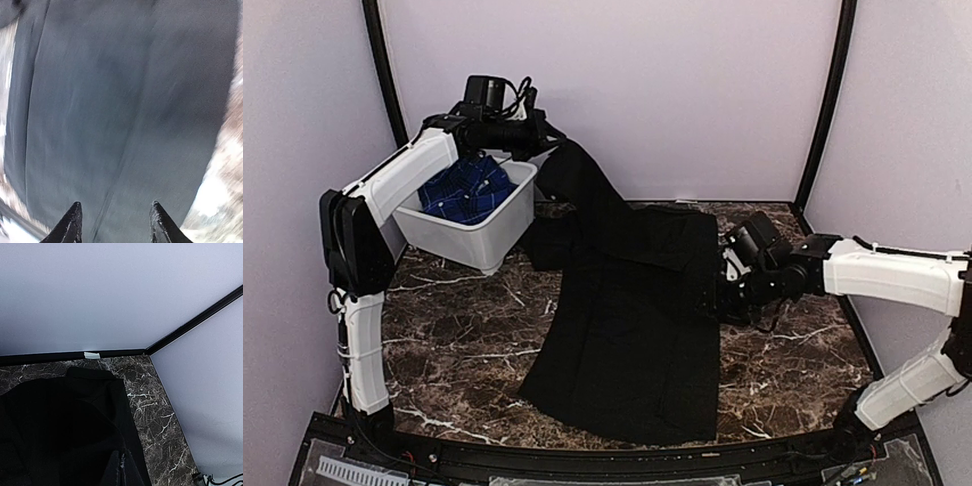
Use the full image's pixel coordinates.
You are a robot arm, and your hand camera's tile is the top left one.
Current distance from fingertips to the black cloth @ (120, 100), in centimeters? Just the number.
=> 12.1
